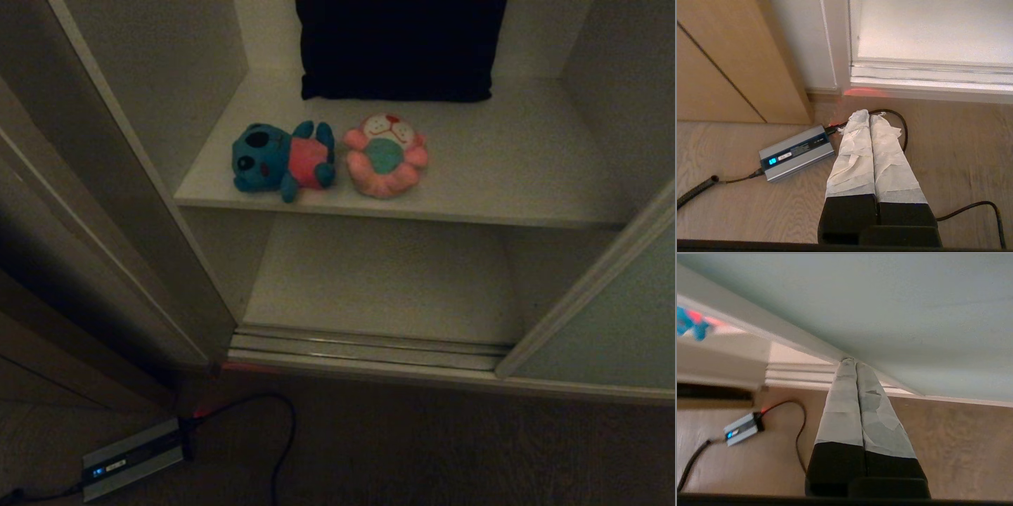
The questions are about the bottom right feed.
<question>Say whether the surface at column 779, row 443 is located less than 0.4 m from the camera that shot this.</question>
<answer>no</answer>
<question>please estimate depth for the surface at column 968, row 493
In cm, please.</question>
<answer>~79.8 cm</answer>
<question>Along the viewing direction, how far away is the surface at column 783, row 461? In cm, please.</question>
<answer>~108.0 cm</answer>
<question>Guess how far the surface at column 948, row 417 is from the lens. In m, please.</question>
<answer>~0.850 m</answer>
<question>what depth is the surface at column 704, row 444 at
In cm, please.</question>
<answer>~130.4 cm</answer>
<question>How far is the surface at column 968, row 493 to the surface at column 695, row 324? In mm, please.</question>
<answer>~988 mm</answer>
